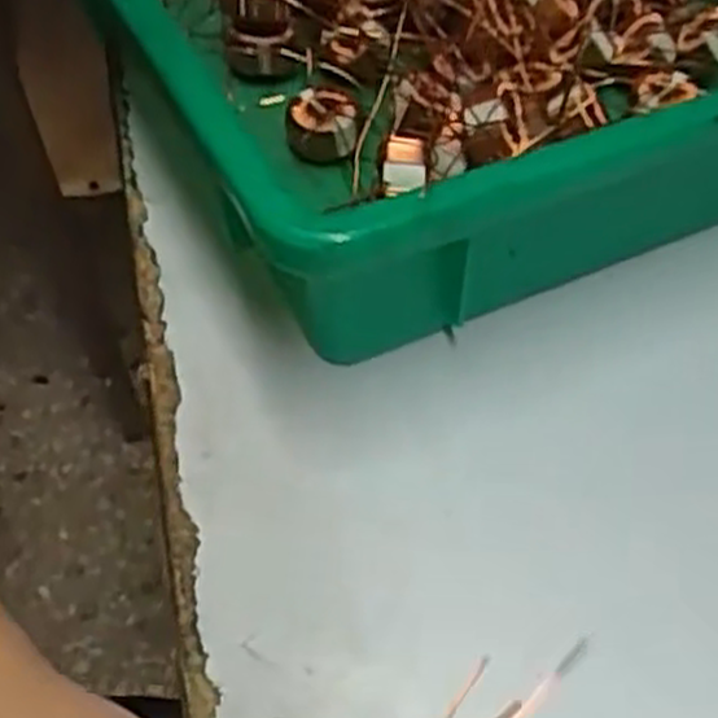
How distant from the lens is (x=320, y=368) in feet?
0.963

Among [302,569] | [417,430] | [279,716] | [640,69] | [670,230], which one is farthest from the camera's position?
[640,69]

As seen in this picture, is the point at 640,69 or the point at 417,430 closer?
the point at 417,430

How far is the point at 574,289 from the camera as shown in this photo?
307mm

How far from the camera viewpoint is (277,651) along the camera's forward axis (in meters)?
0.235

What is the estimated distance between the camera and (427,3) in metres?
0.360

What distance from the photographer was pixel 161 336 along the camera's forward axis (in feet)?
0.997

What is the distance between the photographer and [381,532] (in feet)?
0.839

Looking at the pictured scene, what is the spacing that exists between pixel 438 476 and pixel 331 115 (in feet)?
0.444

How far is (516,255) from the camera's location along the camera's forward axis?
0.921ft

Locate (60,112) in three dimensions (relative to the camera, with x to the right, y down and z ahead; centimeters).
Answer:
(-23.5, -19.6, 88.2)

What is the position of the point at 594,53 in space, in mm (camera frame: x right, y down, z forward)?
(84, -106, 354)

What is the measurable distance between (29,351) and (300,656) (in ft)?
3.662

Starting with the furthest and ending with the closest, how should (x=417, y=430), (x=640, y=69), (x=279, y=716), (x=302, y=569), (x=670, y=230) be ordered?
(x=640, y=69)
(x=670, y=230)
(x=417, y=430)
(x=302, y=569)
(x=279, y=716)

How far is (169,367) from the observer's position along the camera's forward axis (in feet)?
0.967

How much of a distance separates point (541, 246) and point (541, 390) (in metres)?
0.041

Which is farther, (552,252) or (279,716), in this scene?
(552,252)

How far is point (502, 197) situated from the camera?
25.1cm

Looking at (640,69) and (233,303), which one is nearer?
(233,303)

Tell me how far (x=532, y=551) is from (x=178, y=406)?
10.6cm

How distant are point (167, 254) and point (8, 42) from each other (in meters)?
0.615

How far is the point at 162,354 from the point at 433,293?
83 millimetres

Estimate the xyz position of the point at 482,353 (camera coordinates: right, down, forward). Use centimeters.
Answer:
(3.7, -0.1, 29.3)
